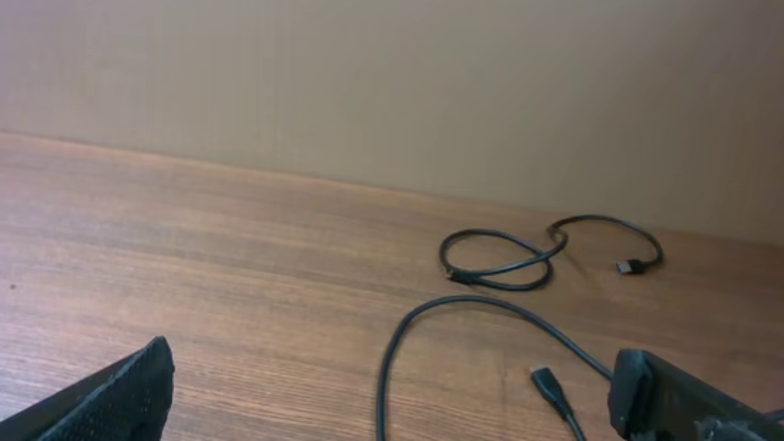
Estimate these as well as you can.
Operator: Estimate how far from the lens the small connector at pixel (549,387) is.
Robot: 33.7 cm
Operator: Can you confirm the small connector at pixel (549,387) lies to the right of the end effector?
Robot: yes
